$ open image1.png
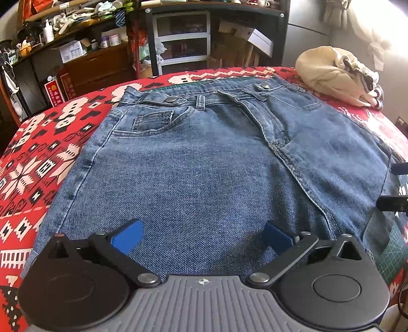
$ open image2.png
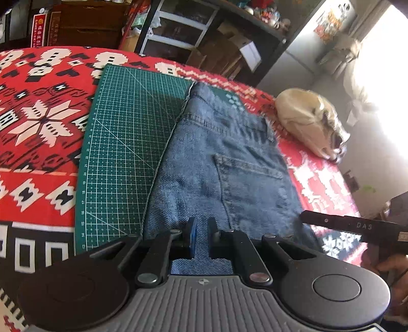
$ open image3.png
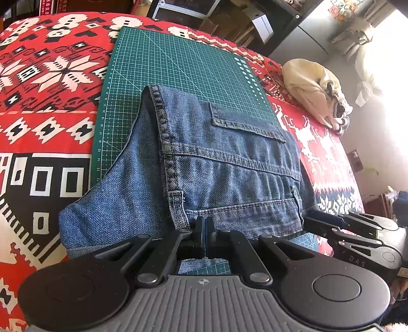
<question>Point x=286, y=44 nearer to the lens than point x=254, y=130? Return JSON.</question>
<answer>{"value": false}</answer>
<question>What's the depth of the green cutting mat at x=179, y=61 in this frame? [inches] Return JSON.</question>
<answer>{"value_in": 11.1}</answer>
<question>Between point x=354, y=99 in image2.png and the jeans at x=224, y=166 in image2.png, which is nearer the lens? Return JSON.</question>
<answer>{"value": "jeans at x=224, y=166 in image2.png"}</answer>
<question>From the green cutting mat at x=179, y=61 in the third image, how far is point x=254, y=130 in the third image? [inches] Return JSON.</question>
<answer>{"value_in": 7.2}</answer>
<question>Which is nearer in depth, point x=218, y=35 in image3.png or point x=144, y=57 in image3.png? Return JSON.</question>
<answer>{"value": "point x=144, y=57 in image3.png"}</answer>
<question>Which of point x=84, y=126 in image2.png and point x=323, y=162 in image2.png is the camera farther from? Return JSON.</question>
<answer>{"value": "point x=323, y=162 in image2.png"}</answer>
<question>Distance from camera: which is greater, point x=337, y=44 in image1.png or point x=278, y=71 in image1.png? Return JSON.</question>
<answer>{"value": "point x=337, y=44 in image1.png"}</answer>
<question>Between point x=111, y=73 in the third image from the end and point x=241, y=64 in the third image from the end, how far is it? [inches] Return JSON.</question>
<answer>{"value_in": 37.9}</answer>
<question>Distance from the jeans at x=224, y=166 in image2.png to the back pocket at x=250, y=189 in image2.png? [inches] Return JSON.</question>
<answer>{"value_in": 1.7}</answer>
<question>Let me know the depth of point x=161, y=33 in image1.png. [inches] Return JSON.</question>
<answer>{"value_in": 45.3}</answer>
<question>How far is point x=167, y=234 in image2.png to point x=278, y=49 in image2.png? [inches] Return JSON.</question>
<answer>{"value_in": 60.6}</answer>
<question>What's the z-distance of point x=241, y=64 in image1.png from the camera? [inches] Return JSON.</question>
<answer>{"value_in": 48.3}</answer>
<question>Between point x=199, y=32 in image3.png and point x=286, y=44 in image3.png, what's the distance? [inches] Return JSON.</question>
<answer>{"value_in": 47.9}</answer>
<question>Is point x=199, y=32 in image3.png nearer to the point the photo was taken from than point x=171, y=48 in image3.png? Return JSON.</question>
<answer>{"value": false}</answer>
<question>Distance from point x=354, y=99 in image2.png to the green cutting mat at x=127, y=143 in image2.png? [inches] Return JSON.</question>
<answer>{"value_in": 65.2}</answer>
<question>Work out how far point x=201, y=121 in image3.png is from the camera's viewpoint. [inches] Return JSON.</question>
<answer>{"value_in": 8.0}</answer>
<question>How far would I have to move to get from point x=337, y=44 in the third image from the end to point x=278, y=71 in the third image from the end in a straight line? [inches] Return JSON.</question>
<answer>{"value_in": 54.6}</answer>
